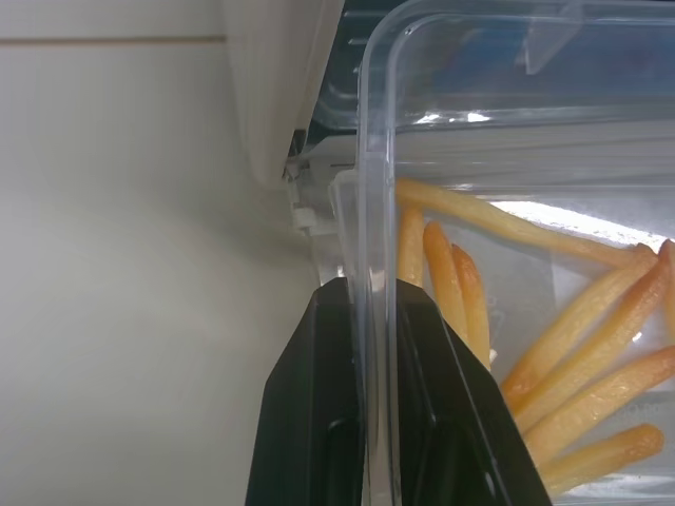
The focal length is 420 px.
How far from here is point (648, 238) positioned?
0.157 meters

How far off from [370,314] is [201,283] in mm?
110

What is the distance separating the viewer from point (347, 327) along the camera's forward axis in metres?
0.070

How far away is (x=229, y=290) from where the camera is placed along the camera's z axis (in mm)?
170

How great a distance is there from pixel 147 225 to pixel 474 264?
13.1 centimetres

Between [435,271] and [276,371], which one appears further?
[435,271]

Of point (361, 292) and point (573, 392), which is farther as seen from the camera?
point (573, 392)

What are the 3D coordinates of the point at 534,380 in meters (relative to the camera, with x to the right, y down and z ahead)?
(0.065, 0.041, 0.136)

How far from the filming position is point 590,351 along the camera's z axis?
0.457 ft

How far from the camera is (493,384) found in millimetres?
64

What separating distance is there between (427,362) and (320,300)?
0.022 meters

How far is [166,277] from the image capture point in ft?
0.554

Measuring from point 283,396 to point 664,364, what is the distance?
0.146m

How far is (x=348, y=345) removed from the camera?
0.220ft

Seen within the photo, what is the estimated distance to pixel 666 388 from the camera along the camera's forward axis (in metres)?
0.147

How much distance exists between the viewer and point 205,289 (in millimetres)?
169

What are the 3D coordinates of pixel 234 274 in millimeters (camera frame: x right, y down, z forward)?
(-42, 8, 171)

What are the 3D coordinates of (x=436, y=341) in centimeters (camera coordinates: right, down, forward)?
(1.7, 1.5, 7.0)

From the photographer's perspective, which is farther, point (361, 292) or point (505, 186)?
point (505, 186)

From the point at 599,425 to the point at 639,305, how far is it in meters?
0.044
